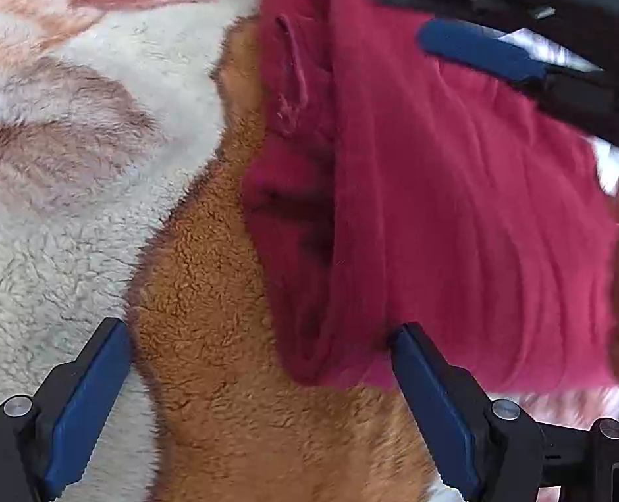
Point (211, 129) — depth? 15.1 cm
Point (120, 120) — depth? 13.0 cm
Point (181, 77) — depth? 15.0 cm
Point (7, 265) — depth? 9.7 cm
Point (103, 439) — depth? 10.0 cm
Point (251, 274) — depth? 14.5 cm
